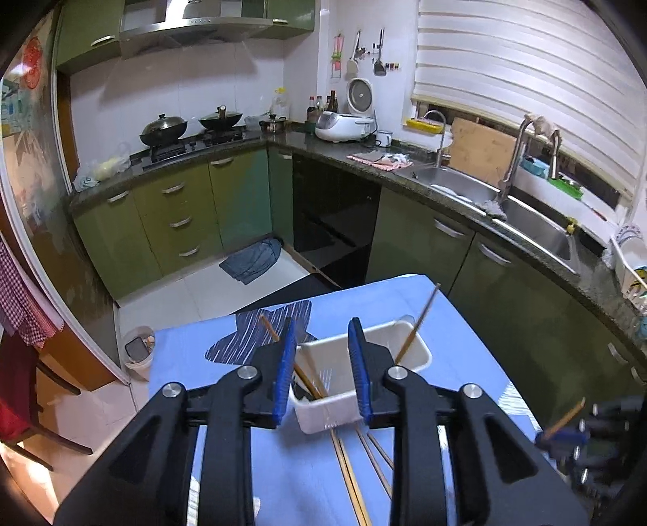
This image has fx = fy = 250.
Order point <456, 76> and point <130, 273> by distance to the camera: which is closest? Point <456, 76>.
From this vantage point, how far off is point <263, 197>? About 1623 millimeters.
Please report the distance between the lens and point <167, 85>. About 1134 millimeters.
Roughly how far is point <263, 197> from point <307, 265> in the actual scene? About 555 millimeters.
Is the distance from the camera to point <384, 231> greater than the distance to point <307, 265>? No.
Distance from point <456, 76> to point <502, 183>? About 675 millimeters.
